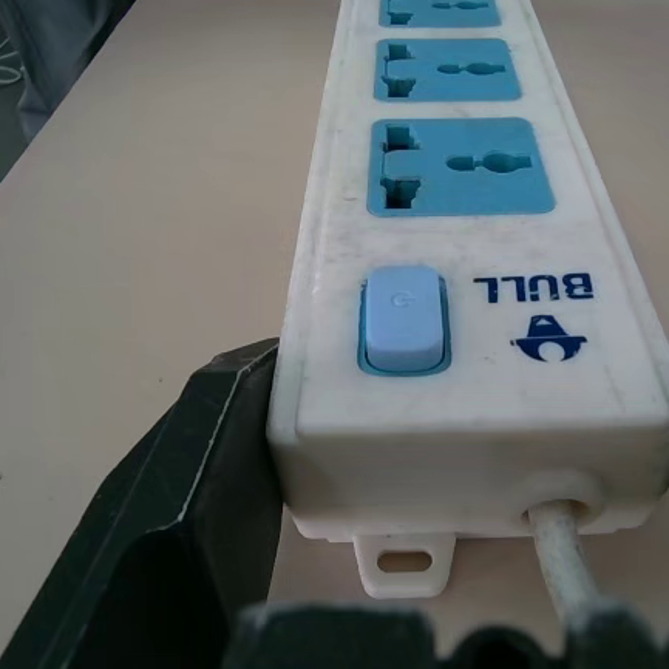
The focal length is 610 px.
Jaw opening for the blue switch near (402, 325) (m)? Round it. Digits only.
0.01
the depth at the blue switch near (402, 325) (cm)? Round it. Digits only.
8
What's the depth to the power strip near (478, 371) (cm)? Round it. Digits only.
8
